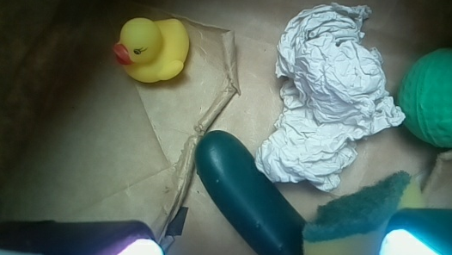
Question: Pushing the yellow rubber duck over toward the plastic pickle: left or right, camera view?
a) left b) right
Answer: b)

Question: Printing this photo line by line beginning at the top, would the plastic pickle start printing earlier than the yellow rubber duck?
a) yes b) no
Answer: b)

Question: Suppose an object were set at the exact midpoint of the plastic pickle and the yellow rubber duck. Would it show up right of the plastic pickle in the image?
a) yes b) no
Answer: b)

